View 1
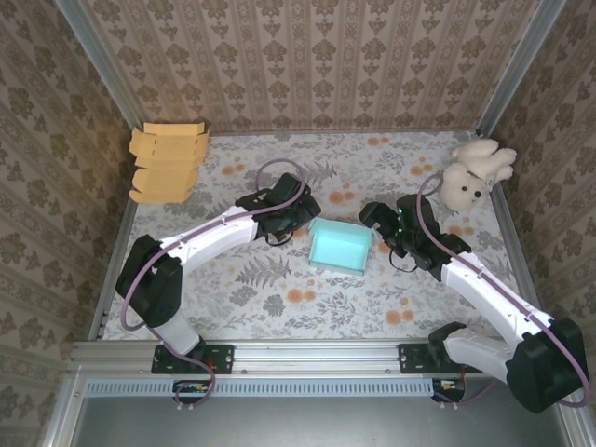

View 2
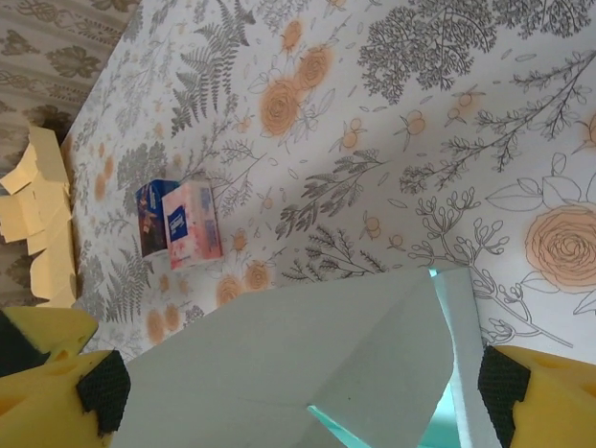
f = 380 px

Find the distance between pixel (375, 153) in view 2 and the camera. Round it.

Somewhere near 24 cm.

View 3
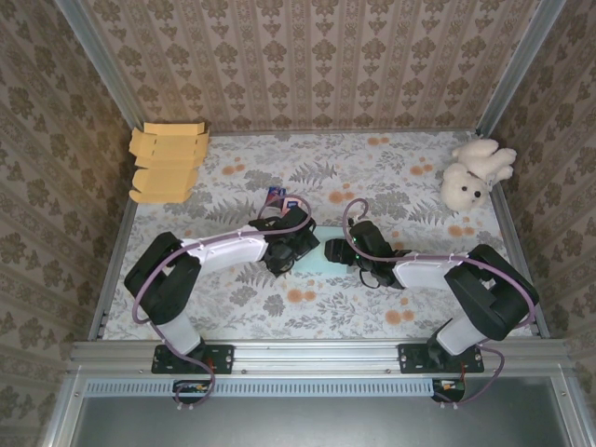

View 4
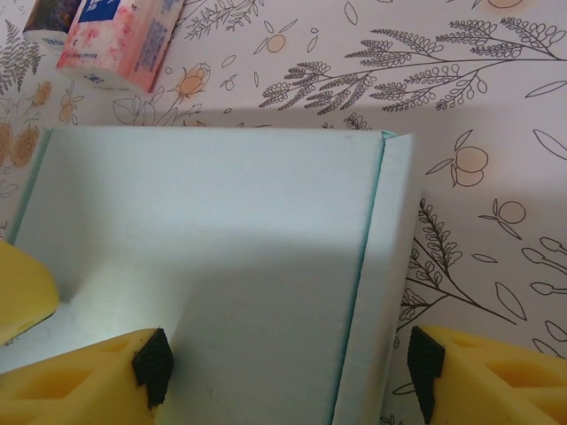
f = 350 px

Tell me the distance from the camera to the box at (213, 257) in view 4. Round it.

Looks like 10 cm.

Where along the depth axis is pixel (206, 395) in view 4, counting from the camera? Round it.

9 cm.

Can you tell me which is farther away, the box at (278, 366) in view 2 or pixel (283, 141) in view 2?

Pixel (283, 141) in view 2 is more distant.

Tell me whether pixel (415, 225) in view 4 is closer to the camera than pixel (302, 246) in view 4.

no

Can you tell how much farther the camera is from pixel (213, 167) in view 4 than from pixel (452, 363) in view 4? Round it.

My estimate is 3 cm.

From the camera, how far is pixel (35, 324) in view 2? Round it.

About 18 cm from the camera.

